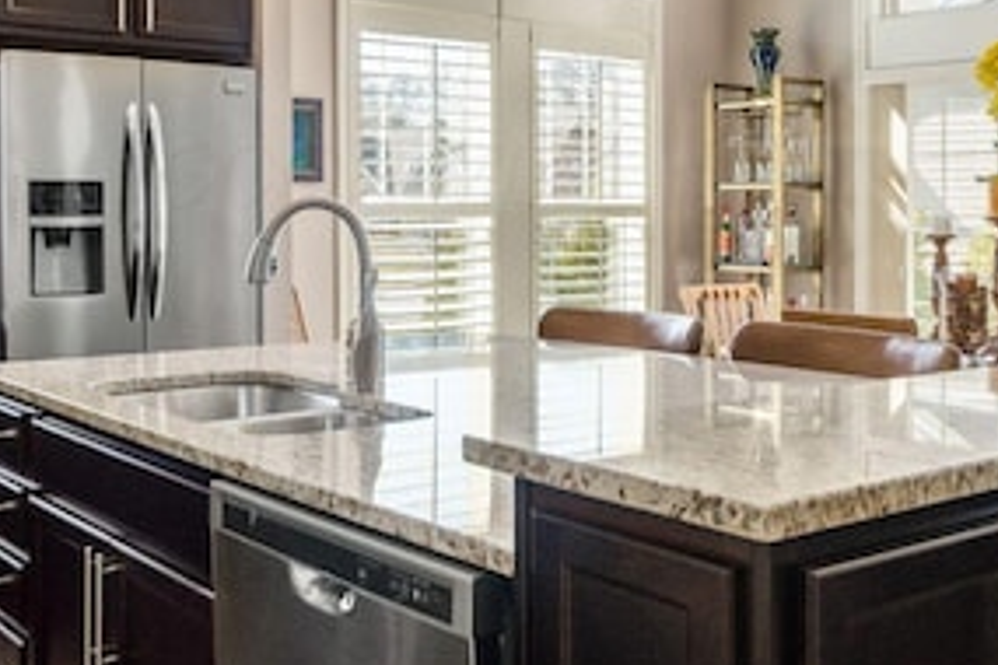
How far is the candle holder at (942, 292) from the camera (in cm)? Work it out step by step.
Edge pixels: (943, 230), (942, 342)
True size: about 34.9 cm
Apparent size = sqrt((943 - 942)^2 + (342 - 230)^2) = 112 px
Focal length: about 1280 px
Distance from the camera = focal length * true size / apparent size = 1280 * 34.9 / 112 = 398.9 cm
